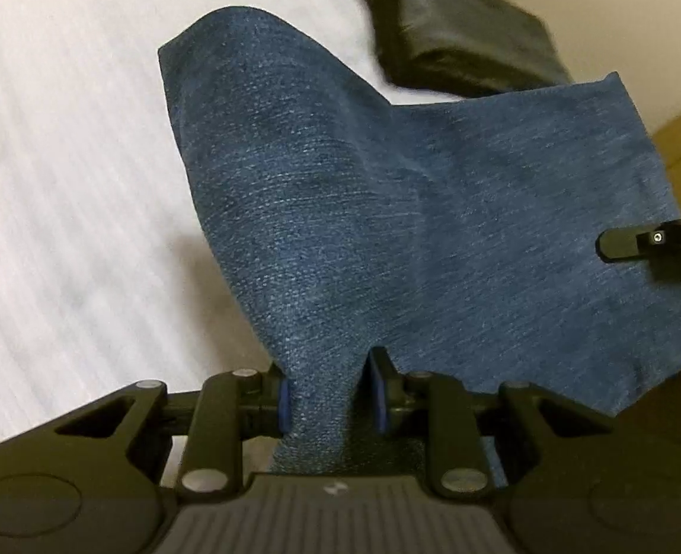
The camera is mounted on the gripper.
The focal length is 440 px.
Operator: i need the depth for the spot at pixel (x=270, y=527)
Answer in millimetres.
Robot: 55 mm
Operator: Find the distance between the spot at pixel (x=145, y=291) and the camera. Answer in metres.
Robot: 0.269 m
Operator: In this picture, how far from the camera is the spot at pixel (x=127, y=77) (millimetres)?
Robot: 312 mm
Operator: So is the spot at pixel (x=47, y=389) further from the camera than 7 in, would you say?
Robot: yes
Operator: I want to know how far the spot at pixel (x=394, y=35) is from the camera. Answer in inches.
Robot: 18.7 in
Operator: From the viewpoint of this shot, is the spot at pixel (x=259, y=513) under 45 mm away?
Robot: no
